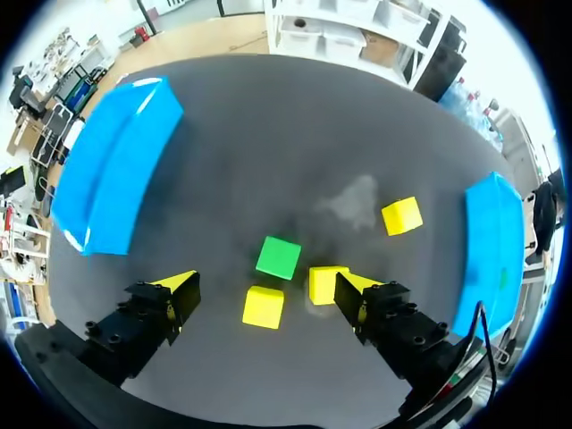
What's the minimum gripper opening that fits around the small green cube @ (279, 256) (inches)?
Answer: 1.1 in.
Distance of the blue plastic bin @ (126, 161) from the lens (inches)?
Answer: 5.9 in.
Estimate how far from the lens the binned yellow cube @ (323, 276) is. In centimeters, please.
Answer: 13.7 cm.
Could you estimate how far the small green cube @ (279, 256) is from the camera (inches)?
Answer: 5.6 in.
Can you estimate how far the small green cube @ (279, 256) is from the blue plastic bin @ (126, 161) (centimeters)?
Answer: 18.4 cm.
